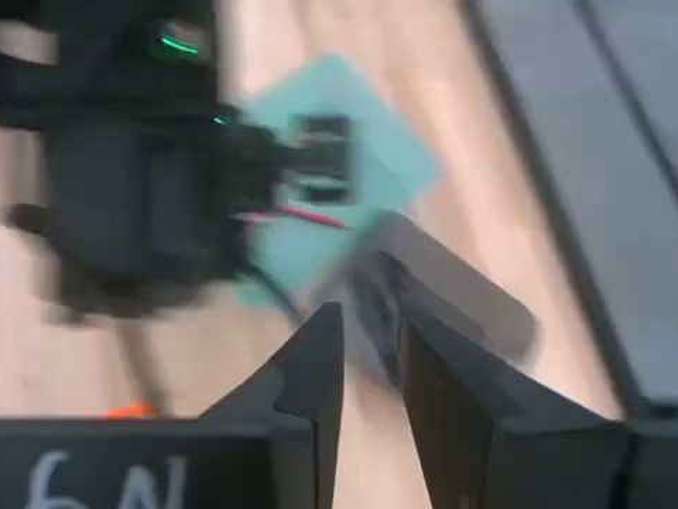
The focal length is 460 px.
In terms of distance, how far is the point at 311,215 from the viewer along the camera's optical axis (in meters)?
0.518

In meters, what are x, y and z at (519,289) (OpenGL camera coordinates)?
(0.208, -0.040, -0.534)

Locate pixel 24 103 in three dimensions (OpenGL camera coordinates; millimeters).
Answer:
(-106, 51, -152)

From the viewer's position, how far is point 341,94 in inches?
22.74

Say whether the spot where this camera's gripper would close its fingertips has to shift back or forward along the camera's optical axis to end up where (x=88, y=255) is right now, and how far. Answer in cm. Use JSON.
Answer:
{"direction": "forward", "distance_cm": 4.6}

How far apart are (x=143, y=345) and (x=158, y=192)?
339mm

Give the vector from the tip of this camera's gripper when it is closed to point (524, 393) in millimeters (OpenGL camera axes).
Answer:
(18, -1, 44)

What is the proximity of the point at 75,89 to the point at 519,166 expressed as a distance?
540 millimetres

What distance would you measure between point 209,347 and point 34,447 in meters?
0.448

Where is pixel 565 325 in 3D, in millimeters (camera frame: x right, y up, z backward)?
(259, -82, -528)

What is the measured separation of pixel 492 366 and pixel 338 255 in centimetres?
44.1

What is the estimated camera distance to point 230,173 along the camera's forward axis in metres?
0.197

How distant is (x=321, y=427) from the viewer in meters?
0.066

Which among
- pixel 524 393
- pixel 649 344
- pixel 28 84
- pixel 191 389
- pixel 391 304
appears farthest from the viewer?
pixel 649 344

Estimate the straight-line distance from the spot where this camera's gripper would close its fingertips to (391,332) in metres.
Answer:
0.394

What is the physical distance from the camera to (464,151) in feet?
1.902

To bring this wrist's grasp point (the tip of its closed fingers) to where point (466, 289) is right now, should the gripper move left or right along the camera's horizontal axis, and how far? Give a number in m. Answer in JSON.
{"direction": "right", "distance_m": 0.136}

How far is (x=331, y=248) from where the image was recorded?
20.27 inches

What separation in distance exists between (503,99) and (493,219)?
0.579 feet

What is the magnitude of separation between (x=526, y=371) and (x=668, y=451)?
483 millimetres

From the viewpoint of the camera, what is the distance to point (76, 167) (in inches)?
6.15

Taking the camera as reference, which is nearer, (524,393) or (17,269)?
(524,393)

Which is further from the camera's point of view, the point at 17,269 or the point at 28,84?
the point at 17,269

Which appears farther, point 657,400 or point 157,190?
point 657,400

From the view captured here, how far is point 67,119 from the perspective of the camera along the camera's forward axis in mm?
157

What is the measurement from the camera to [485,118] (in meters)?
0.600

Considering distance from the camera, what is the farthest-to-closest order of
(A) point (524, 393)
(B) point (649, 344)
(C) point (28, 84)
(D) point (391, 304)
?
(B) point (649, 344) → (D) point (391, 304) → (C) point (28, 84) → (A) point (524, 393)
